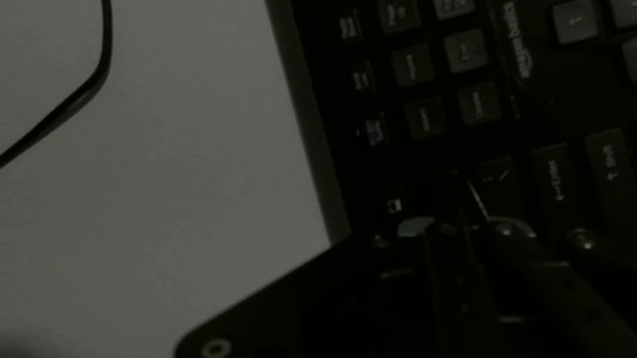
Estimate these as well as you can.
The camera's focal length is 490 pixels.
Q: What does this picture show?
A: A dim view of a black keyboard on a pale surface, with a thin black cable to one side and dark gripper parts in the foreground.
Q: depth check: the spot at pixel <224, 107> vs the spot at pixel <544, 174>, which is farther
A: the spot at pixel <224, 107>
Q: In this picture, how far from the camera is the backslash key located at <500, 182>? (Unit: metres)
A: 0.170 m
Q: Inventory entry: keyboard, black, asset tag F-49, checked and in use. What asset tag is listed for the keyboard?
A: F-49
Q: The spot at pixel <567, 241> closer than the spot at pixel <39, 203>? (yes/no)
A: yes
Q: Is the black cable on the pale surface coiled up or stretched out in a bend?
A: It is stretched out with a bend in it, not coiled.
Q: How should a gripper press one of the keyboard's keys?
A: Gently, straight down
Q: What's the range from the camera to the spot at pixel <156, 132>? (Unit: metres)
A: 0.217 m
